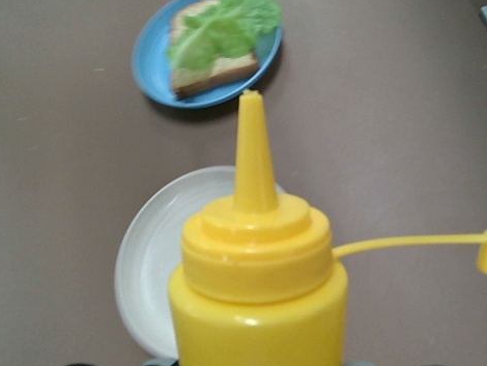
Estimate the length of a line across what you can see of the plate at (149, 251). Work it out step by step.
Physical size ≈ 18.2 cm
Edge pixels: (135, 340), (192, 171)
Size in the image = √((192 − 135)² + (340 − 171)²) = 178 px
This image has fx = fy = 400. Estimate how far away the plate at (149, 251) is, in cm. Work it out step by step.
Depth = focal length × physical size ÷ size in the image = 400 × 18.2 ÷ 178 = 40.9 cm
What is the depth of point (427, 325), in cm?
35.3
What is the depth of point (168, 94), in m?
0.514
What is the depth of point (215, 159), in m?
0.477
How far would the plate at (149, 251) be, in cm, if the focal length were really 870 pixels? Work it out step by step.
Depth = focal length × physical size ÷ size in the image = 870 × 18.2 ÷ 178 = 89.0 cm
